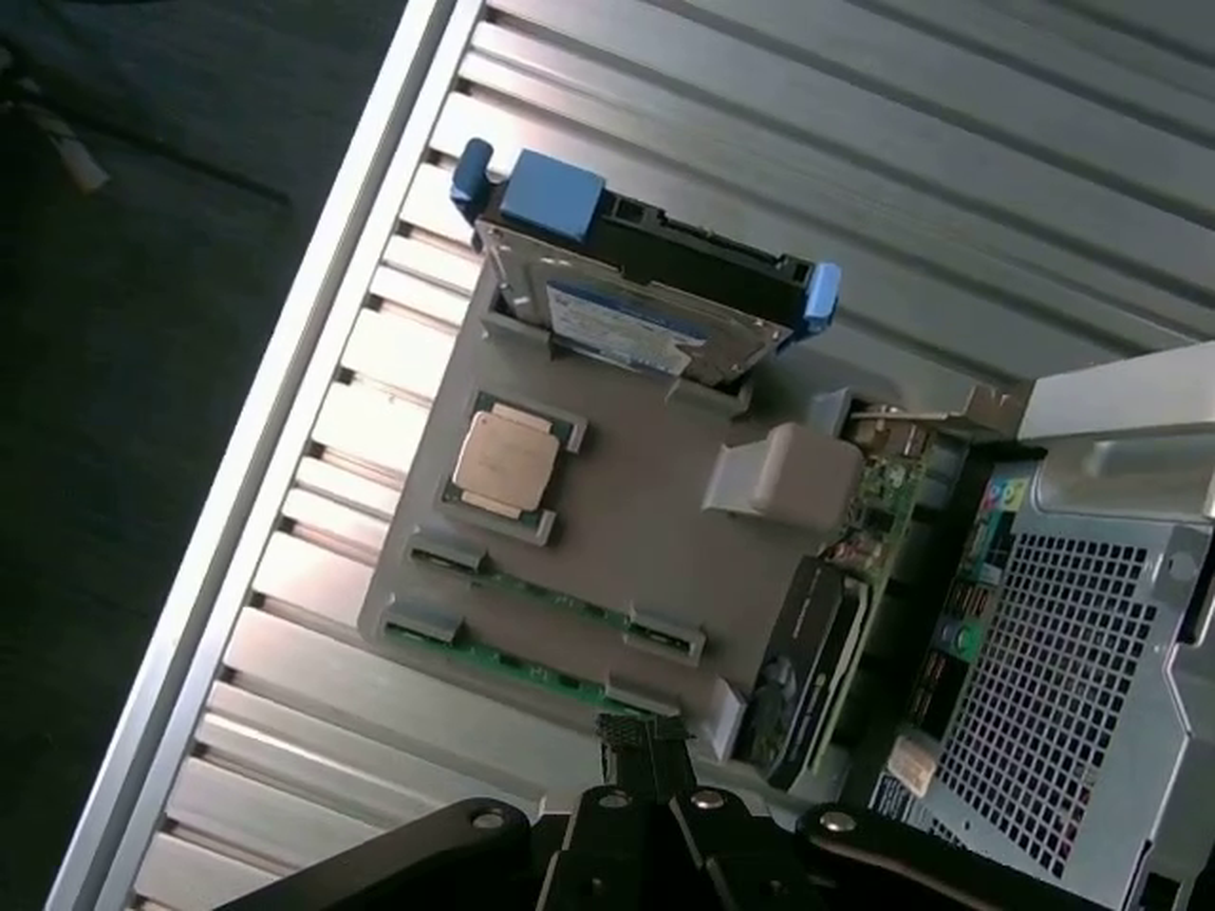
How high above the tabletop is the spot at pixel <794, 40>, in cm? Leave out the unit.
0.0
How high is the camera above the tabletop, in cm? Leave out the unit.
37.6
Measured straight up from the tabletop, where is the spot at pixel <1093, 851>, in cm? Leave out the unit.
15.2
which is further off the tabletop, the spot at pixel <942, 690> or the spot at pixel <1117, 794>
spot at pixel <1117, 794>
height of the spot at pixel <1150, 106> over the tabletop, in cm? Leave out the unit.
0.0
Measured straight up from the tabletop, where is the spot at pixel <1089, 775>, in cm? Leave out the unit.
14.0
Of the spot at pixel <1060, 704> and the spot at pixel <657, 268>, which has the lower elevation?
spot at pixel <1060, 704>
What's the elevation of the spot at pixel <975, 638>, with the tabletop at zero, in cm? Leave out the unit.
5.3
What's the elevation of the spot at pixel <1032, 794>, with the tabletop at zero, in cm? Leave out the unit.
12.0
